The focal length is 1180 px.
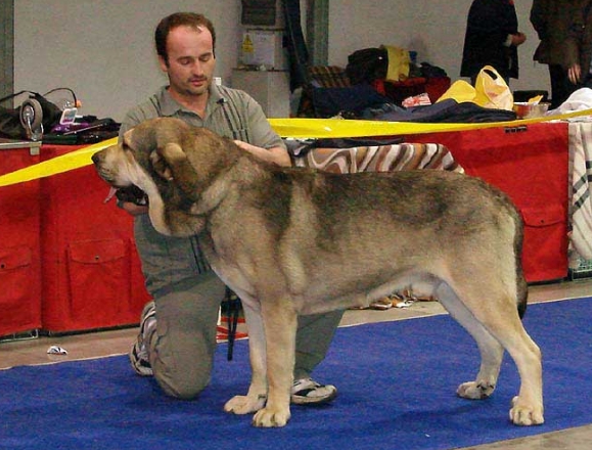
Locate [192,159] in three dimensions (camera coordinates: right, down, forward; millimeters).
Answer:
(-374, -239, 4285)

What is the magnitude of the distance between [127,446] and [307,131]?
127 inches

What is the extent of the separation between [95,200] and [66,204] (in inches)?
6.1

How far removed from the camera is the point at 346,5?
13.5m

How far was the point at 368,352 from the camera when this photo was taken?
19.0 ft

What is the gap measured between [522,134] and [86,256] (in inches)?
116

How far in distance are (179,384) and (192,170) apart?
1057 mm

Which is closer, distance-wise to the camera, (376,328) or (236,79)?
(376,328)

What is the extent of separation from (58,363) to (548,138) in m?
3.59

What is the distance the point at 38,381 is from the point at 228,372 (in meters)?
0.84

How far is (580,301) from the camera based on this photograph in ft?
23.3

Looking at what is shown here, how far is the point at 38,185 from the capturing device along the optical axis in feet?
19.5

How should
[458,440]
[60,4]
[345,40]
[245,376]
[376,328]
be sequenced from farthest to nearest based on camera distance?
[345,40] → [60,4] → [376,328] → [245,376] → [458,440]

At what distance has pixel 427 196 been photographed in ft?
14.7

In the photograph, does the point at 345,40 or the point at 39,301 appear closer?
the point at 39,301

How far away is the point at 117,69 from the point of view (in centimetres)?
1165

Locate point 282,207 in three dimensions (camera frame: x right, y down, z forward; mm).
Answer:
(-49, -66, 4398)

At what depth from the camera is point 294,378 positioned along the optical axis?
4.87 m

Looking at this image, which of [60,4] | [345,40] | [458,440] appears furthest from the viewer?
[345,40]

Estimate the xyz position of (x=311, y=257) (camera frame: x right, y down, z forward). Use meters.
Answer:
(0.06, 0.12, 4.41)

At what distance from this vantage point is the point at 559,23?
31.7ft

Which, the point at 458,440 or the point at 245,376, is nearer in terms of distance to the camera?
the point at 458,440

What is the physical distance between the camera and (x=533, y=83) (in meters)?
14.5
